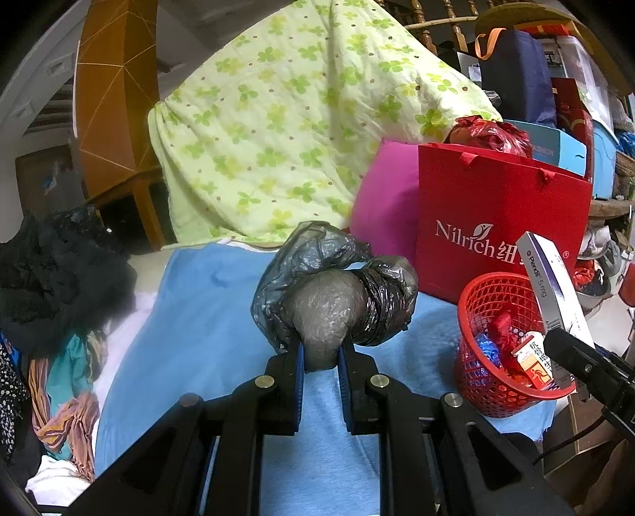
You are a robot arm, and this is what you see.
[request] How far do you reckon the point at (x=459, y=107) is from the point at (x=320, y=218)?
[A] 61.7 inches [B] 28.3 inches
[reply] [B] 28.3 inches
[request] How far do you reckon the point at (x=221, y=104) is from the point at (x=169, y=280)?
[A] 17.0 inches [B] 8.6 inches [C] 67.0 inches [D] 33.8 inches
[reply] [D] 33.8 inches
[request] How far do you reckon the point at (x=291, y=420) is from the point at (x=310, y=138)?
[A] 118.8 inches [B] 73.6 inches [C] 191.6 inches [D] 45.6 inches
[reply] [D] 45.6 inches
[request] What's the distance from my viewpoint to the point at (x=221, y=104)?
[A] 35.6 inches [B] 52.0 inches
[reply] [A] 35.6 inches
[request] How far is the point at (x=357, y=135) from me, looking through this camera?
[A] 33.5 inches [B] 15.8 inches
[reply] [A] 33.5 inches
[request] At what distance from the camera does the point at (x=320, y=218) appear?
[A] 20.6 inches [B] 40.6 inches [C] 79.8 inches [D] 156.9 inches
[reply] [B] 40.6 inches
